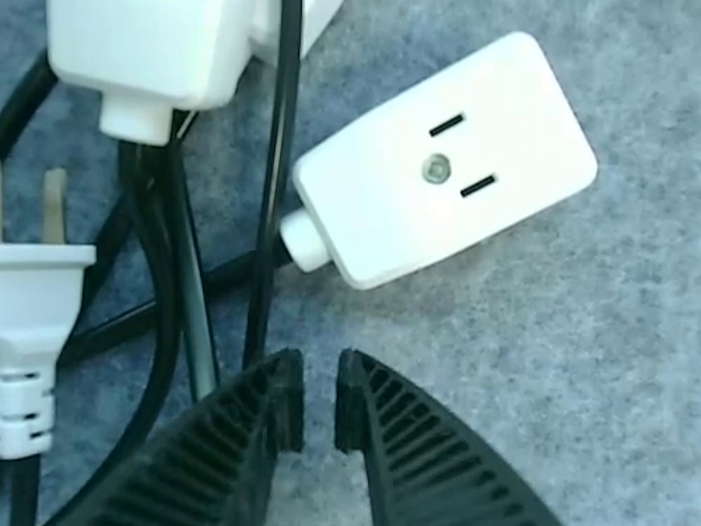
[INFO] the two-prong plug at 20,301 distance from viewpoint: 108 mm
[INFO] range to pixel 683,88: 132 mm
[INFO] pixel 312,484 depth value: 130 mm
